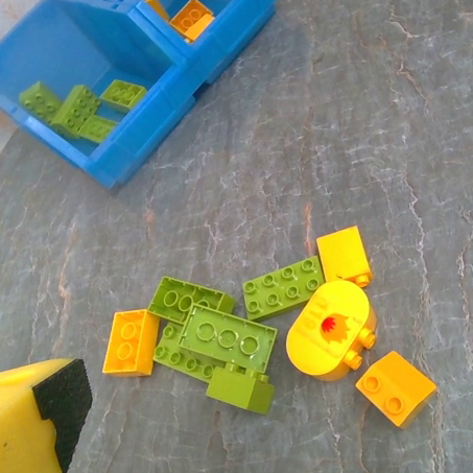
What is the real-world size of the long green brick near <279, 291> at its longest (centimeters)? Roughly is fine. About 6 centimetres.
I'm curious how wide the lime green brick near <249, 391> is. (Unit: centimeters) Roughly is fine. About 2 centimetres.
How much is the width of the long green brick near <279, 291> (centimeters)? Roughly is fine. About 3 centimetres.
